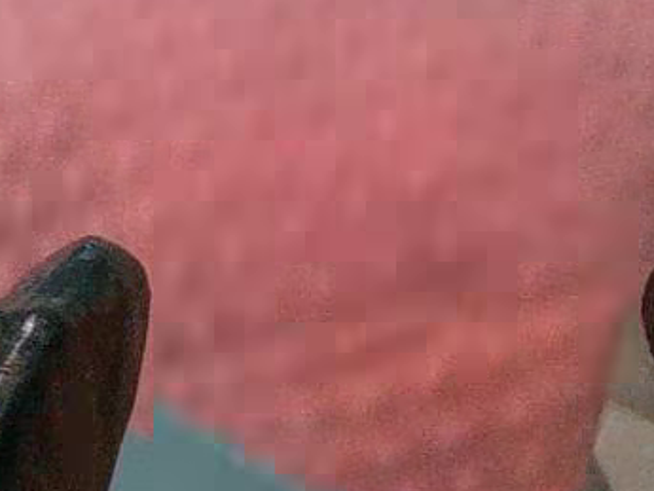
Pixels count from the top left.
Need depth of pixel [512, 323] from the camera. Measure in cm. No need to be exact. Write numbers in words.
Twenty-three centimetres.

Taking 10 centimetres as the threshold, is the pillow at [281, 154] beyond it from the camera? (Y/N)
Y.

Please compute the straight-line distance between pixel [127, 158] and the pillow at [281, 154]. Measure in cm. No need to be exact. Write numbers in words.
Five centimetres.

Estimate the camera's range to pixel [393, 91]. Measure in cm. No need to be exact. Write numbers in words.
Twenty-five centimetres.

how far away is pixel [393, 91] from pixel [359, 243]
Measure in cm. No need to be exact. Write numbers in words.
Five centimetres.

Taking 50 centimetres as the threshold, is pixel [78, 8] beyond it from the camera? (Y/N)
N.

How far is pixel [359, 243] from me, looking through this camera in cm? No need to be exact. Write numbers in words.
Twenty-three centimetres.

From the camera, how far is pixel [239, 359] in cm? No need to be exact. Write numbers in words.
Twenty-four centimetres.

